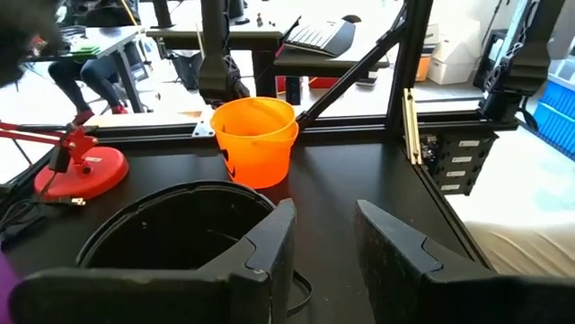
**Please tell me whether pixel [550, 145] or pixel [456, 88] is farther from the camera.**
pixel [456, 88]

**If I'm looking through this camera, how far away is pixel [117, 76] (centimetres)? Round it. Leave out the unit.**
225

**How much further away from here is pixel [339, 55] than pixel [236, 72] (centimetres)? Round it. Leave out the unit.**
35

**Q: distance between pixel [339, 55] and pixel [550, 145] (centimetres)? Round it. Leave out the unit.**
206

**What depth would a depth sensor at the camera report for pixel [348, 175] (centimetres)? Round it. Leave out the unit.**
54

